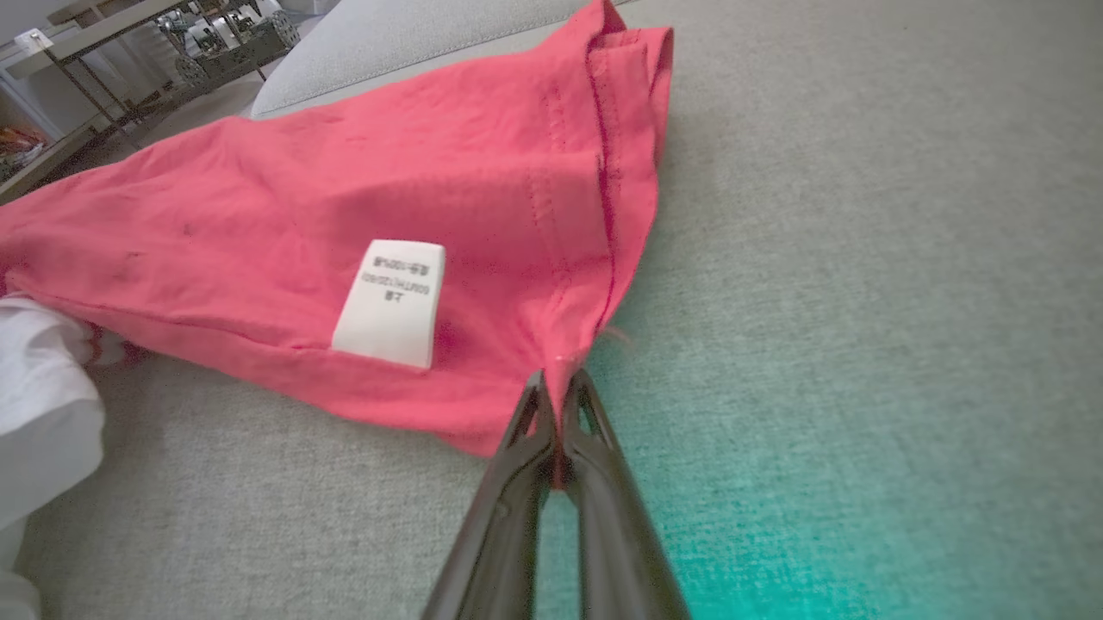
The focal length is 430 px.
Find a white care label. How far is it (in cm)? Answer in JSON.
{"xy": [389, 303], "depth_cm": 11.0}
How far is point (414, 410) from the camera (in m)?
0.109
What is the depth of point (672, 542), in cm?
9.0
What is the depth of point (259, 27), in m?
2.253
